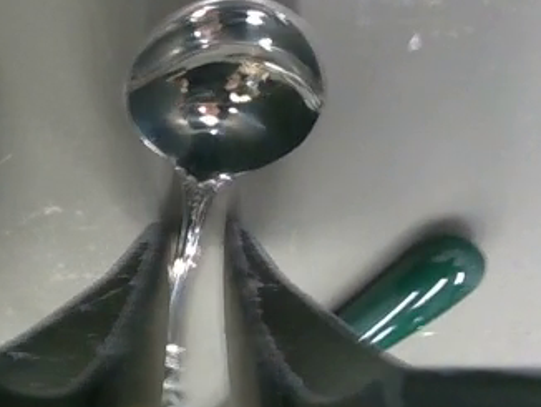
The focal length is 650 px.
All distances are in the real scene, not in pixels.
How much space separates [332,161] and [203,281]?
4.9 centimetres

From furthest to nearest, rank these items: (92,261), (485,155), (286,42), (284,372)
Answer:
(92,261) > (485,155) > (286,42) > (284,372)

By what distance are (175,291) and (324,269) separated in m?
0.04

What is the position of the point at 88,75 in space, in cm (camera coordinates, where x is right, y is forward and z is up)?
(-3.5, 12.0, 2.4)

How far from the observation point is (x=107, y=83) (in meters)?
0.12

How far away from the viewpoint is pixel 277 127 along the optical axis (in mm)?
123

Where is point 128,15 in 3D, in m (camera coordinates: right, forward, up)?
(-0.025, 0.111, 0.033)

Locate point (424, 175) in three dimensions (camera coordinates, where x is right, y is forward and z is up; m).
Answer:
(0.032, 0.138, 0.006)

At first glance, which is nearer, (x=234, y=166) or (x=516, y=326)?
(x=234, y=166)

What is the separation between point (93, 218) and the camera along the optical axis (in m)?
0.15

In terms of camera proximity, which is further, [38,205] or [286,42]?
[38,205]

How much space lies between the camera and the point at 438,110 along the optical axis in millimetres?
126

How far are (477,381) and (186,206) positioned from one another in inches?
4.44

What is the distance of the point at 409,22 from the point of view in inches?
4.43

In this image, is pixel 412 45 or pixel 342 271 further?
pixel 342 271

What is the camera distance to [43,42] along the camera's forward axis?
11.5cm

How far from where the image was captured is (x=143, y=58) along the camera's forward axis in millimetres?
116

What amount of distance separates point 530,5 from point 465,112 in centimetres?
2.3

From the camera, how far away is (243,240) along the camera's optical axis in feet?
0.42

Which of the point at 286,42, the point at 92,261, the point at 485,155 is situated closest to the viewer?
the point at 286,42

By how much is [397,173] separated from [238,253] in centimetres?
3.9

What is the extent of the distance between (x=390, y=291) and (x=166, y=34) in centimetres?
8.3

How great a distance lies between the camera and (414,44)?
4.56 inches
